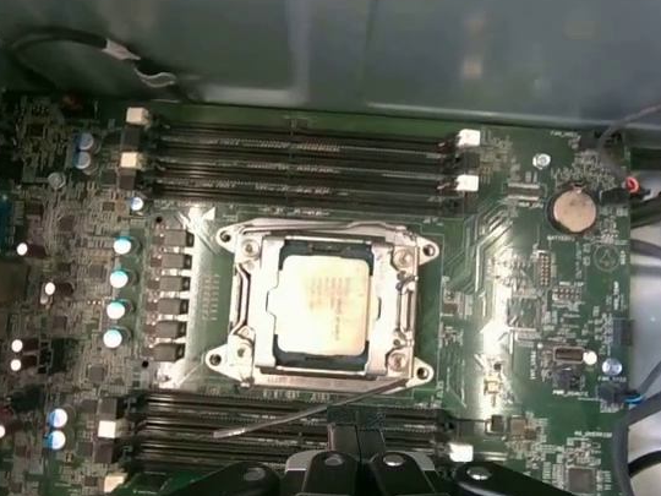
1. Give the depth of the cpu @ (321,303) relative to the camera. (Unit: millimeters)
217 millimeters
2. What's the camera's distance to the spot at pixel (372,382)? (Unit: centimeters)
22.1 centimeters
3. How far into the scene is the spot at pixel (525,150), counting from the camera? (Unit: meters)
0.234 meters
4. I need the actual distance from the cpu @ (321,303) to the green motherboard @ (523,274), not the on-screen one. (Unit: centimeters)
9.7 centimeters
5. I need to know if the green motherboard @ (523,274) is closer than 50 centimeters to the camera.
yes
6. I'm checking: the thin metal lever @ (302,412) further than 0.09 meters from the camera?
yes
